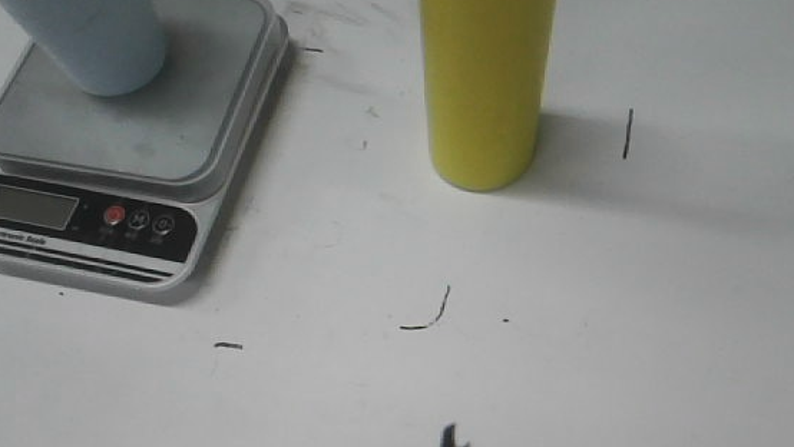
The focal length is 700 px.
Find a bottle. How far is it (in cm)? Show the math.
Location: (486, 90)
Edges: (424, 90), (543, 90)
Size in pixels = 543 - 424 = 119 px
Actual size ≈ 6.0 cm
Depth = focal length · actual size / size in pixels = 700 · 6.0 / 119 = 35.3 cm
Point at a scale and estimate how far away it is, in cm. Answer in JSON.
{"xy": [128, 164], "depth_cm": 38.4}
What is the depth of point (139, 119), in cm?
39.6
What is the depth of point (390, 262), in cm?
39.4
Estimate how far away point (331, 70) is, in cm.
45.4
